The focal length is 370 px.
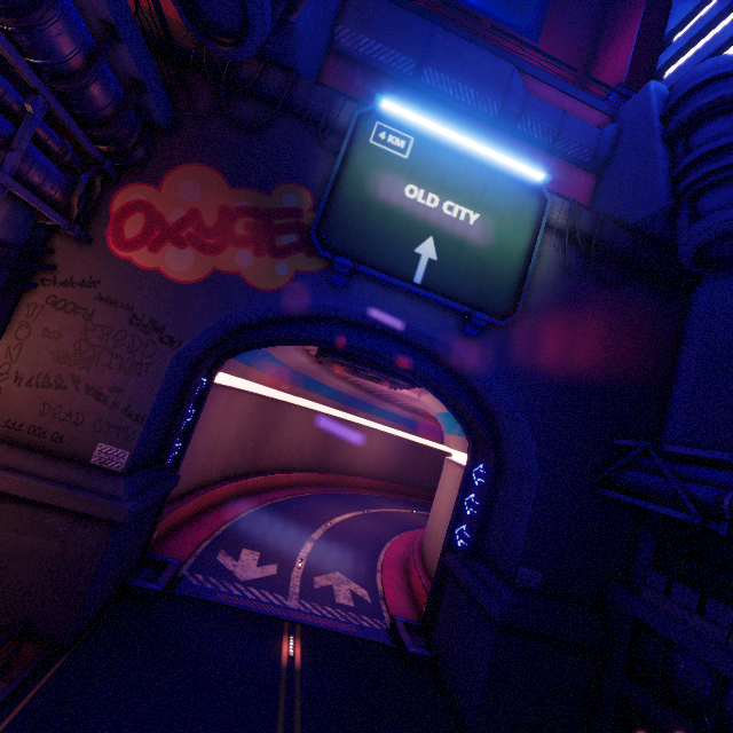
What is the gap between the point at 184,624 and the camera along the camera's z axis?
1254 centimetres

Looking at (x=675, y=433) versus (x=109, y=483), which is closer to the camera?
(x=109, y=483)

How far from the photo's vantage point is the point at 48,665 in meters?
9.46

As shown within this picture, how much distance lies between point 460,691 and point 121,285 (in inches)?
695

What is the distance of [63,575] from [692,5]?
39.8 metres

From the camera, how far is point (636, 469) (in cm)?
1348

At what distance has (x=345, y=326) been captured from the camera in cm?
1513

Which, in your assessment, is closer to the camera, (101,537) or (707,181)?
(101,537)

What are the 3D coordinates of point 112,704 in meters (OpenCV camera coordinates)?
(-6.24, 8.32, 9.01)

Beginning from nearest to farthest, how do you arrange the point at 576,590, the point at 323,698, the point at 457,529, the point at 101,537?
the point at 101,537 → the point at 323,698 → the point at 576,590 → the point at 457,529

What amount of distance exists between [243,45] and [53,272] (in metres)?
8.54

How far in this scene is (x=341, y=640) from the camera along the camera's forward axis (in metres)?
14.5

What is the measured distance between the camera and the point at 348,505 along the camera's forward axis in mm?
36156

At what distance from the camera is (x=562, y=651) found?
493 inches

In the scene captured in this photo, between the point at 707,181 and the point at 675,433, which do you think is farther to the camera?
the point at 675,433

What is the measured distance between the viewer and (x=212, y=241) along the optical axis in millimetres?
11969

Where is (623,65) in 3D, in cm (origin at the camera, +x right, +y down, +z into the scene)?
(1646, -1925, 2347)

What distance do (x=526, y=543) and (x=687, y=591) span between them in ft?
14.8

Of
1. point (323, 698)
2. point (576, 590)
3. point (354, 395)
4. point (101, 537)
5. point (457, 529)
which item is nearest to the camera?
point (101, 537)

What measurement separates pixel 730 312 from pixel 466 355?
1034cm

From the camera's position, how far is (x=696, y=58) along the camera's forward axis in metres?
19.4

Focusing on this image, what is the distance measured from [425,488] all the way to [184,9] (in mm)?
54343

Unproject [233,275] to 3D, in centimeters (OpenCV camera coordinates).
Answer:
(-437, -298, 1200)
